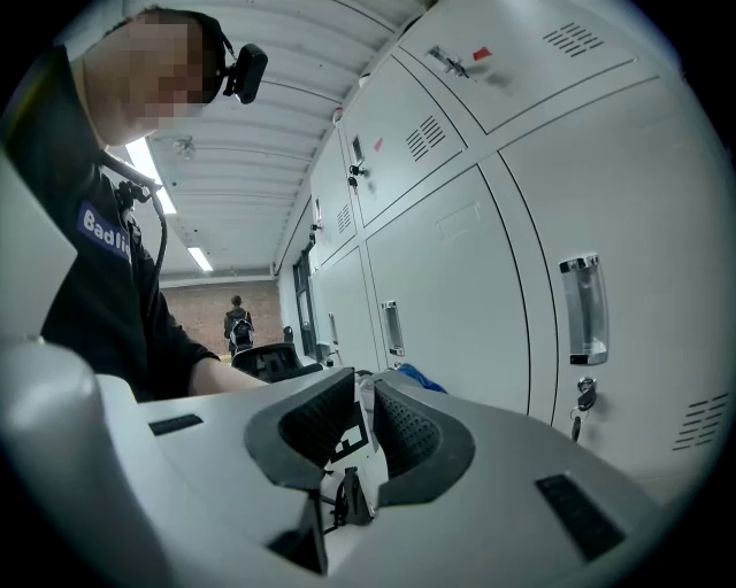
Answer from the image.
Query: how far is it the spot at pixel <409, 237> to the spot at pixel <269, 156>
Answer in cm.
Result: The segment joining the spot at pixel <409, 237> and the spot at pixel <269, 156> has a length of 210.2 centimetres.
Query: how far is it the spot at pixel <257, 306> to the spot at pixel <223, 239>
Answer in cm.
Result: The segment joining the spot at pixel <257, 306> and the spot at pixel <223, 239> has a length of 182.9 centimetres.
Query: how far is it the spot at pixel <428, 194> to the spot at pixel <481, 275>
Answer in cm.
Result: The segment joining the spot at pixel <428, 194> and the spot at pixel <481, 275> has a length of 14.7 centimetres.
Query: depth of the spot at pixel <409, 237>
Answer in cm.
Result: The camera sees the spot at pixel <409, 237> at a depth of 28.5 centimetres.
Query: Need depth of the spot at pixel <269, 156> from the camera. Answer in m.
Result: Looking through the camera, the spot at pixel <269, 156> is about 1.452 metres away.
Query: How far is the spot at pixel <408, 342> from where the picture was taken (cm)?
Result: The camera sees the spot at pixel <408, 342> at a depth of 30.5 centimetres.
